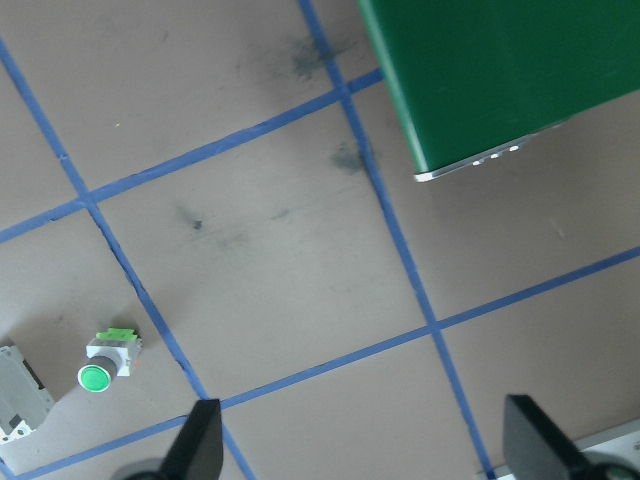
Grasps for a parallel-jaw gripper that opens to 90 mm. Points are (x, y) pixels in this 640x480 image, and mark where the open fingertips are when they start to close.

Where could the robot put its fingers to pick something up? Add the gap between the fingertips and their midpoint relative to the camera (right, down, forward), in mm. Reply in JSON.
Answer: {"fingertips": [[77, 338], [140, 379]], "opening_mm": 67, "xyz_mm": [-195, 110, 418]}

